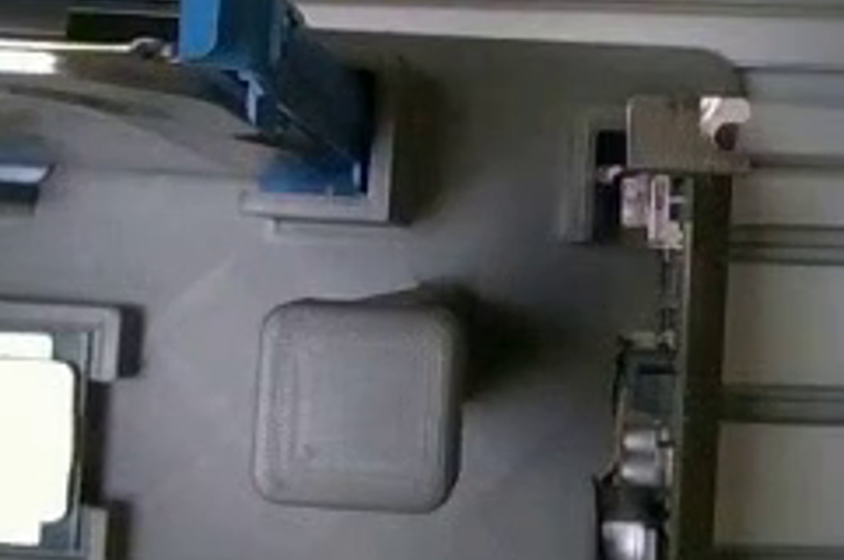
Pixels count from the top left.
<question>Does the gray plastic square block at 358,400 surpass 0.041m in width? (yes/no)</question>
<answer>No.</answer>
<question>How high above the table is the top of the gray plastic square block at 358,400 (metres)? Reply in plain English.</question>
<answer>It reaches 0.148m.</answer>
